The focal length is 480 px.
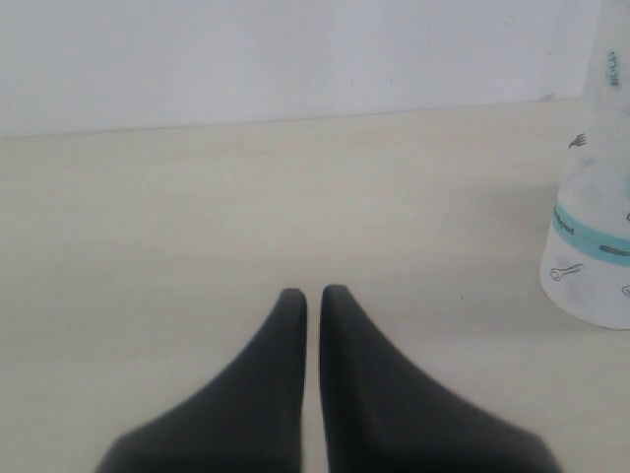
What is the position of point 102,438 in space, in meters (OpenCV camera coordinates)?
(-0.127, 0.135, 0.296)

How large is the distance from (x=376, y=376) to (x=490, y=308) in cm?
31.9

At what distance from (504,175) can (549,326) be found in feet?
0.72

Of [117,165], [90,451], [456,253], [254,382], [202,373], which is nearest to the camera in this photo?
[254,382]

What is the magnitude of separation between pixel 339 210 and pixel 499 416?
0.813 ft

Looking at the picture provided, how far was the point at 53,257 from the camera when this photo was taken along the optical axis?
1.477ft

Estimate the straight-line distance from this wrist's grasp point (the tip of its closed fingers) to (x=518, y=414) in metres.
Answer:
0.23

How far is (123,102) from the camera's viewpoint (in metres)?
0.67

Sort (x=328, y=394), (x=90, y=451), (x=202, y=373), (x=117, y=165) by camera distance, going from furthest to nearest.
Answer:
(x=117, y=165) > (x=202, y=373) > (x=90, y=451) > (x=328, y=394)

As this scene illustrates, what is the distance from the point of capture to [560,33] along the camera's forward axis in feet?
2.13

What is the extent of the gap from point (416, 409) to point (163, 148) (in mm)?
621

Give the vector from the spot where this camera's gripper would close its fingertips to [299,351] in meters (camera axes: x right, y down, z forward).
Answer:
(-0.004, -0.008, -0.035)

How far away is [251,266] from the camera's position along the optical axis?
1.389 ft

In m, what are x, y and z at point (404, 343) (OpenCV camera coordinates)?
(0.064, 0.091, 0.343)

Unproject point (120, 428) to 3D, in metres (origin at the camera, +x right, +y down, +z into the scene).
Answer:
(-0.119, 0.131, 0.301)

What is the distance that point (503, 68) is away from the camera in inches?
26.42

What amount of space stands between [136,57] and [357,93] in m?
0.30

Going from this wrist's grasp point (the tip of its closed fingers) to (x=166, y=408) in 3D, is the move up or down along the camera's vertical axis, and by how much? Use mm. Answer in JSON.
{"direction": "down", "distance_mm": 91}

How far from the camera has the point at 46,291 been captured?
16.24 inches

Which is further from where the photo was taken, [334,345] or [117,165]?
[117,165]

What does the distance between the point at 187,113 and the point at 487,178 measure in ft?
1.34

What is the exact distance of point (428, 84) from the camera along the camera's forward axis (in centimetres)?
67.6

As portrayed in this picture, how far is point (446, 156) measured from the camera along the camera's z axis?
57.5 cm

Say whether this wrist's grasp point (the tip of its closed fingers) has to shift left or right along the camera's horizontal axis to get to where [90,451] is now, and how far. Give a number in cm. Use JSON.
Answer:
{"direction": "left", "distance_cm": 13.3}

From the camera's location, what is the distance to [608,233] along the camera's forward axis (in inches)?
11.92

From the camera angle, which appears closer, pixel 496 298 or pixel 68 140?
pixel 496 298

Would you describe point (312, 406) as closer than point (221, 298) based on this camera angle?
Yes
